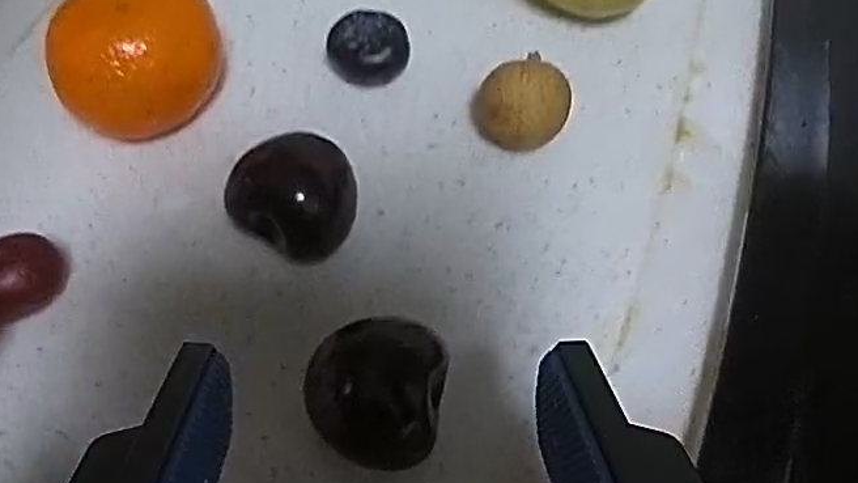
Q1. Estimate how far the dark round fruit near x=374, y=380 lies from the dark bumpy fruit near x=368, y=43 in the physical scene. Measure in inches. Number only.
A1. 3.7

Q2. which one closer to camera, the dark round fruit near x=374, y=380 or the dark bumpy fruit near x=368, y=43?
A2. dark round fruit

Q3. Find the true width of the dark round fruit near x=374, y=380. Measure in inches. Number only.
A3. 1.0

